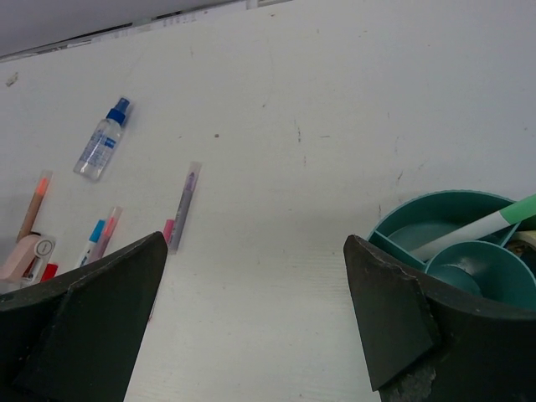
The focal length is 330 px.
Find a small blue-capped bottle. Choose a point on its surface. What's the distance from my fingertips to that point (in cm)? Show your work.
Where the fingertips would meet: pixel (254, 242), depth ≈ 14.9 cm
Small blue-capped bottle: pixel (99, 150), depth ≈ 46.0 cm
Forward = object depth − fingertip depth = 46.0 − 14.9 = 31.1 cm
Right of the fingertips ≈ -23.3 cm
Down from the fingertips ≈ -9.5 cm
Total distance = √(forward² + right² + down²) = √(31.1² + (-23.3)² + (-9.5)²) = 40.0 cm
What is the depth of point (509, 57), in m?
0.362
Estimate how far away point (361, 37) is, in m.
0.425
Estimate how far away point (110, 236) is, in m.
0.430
